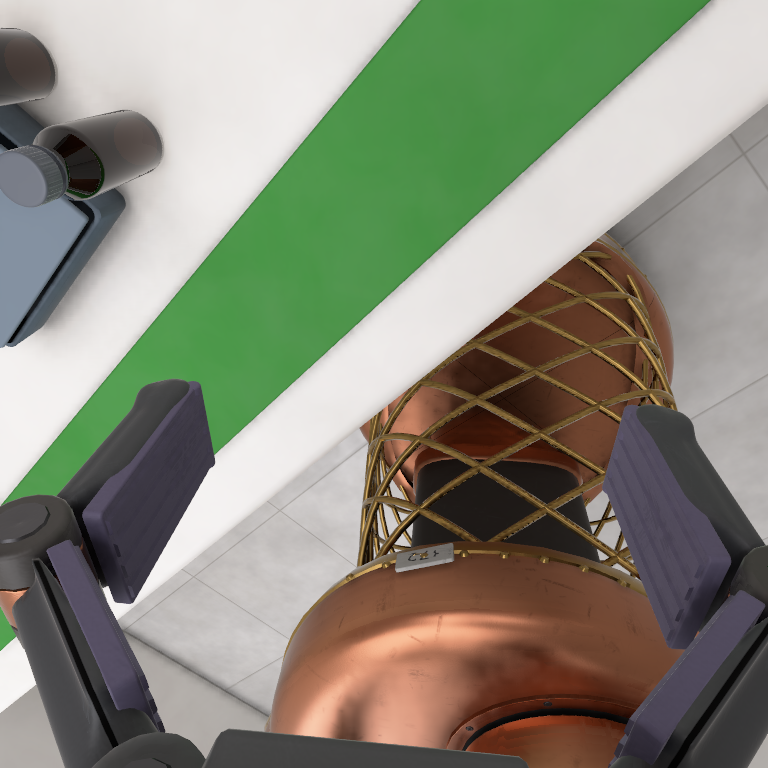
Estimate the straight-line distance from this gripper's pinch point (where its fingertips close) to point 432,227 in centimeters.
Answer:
19.6

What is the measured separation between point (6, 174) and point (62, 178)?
0.019 meters

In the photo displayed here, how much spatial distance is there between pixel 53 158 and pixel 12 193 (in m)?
0.021

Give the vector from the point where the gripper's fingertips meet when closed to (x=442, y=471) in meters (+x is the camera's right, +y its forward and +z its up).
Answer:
(0.094, 0.824, -0.137)

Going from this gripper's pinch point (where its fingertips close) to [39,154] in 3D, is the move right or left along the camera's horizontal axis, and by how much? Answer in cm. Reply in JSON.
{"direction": "left", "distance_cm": 14.2}

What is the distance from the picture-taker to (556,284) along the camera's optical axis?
0.732 m

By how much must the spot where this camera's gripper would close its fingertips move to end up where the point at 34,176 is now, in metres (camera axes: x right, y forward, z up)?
(-0.142, 0.086, 0.093)

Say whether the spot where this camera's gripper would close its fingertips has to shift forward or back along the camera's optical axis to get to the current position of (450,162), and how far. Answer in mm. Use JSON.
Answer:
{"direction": "forward", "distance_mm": 151}

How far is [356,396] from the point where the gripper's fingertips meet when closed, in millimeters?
239

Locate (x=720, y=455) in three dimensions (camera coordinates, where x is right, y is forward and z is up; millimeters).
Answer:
(713, 1196, -152)

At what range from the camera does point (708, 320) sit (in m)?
1.045

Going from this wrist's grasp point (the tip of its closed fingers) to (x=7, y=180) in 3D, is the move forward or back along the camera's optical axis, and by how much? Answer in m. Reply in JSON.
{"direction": "forward", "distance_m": 0.088}

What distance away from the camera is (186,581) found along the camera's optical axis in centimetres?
161.5

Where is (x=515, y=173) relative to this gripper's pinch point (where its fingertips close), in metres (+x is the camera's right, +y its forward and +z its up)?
(0.061, 0.150, 0.118)

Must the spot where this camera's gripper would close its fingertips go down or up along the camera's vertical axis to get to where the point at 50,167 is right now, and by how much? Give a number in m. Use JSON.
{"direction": "up", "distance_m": 0.098}

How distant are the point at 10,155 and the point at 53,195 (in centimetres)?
1.9

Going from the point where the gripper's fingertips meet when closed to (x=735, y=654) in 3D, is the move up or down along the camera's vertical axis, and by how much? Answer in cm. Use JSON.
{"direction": "down", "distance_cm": 2.4}

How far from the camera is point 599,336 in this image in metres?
0.870

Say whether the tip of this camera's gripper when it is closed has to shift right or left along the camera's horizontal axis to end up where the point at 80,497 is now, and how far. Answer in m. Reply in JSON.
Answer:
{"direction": "left", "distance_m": 0.059}

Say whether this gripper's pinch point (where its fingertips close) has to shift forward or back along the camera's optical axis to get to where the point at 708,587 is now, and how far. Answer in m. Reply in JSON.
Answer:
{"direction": "back", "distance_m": 0.044}
